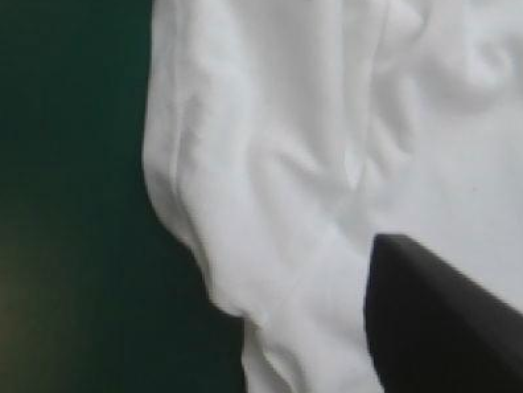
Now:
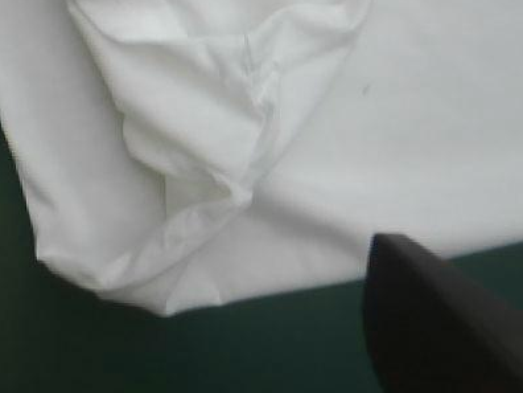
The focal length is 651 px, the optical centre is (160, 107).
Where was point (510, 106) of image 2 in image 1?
out of view
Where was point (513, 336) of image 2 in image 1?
on the gripper
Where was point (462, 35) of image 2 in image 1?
out of view
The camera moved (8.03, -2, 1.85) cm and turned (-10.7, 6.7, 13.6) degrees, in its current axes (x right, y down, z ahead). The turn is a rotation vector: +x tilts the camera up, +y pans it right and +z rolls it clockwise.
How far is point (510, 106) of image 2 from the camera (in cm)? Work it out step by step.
Same point in image 1: out of view, so can't triangulate
Depth ≈ 25.7 cm
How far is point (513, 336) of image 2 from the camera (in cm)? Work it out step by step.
Same point in image 1: it moves with the camera, so can't triangulate
Depth ≈ 8.2 cm
